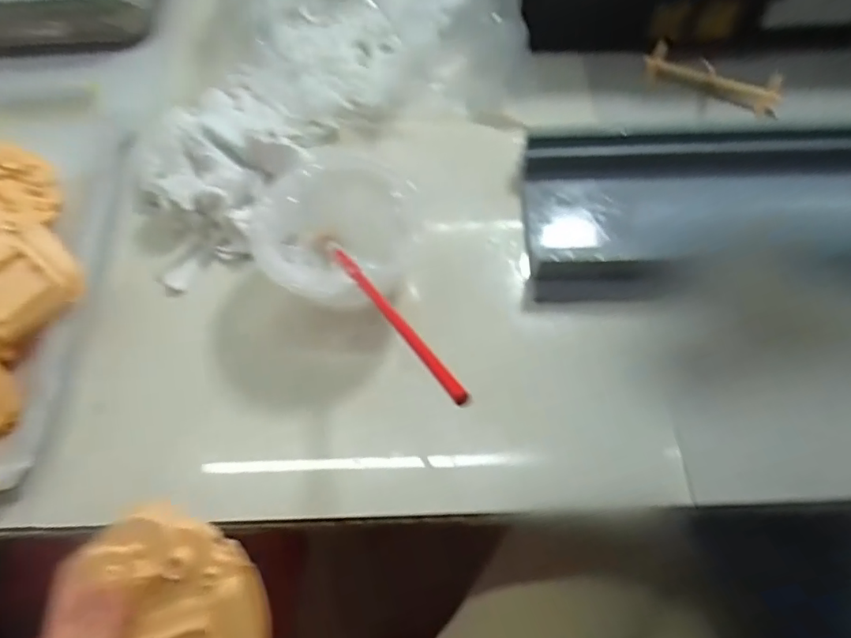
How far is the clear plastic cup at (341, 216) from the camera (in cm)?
38.2
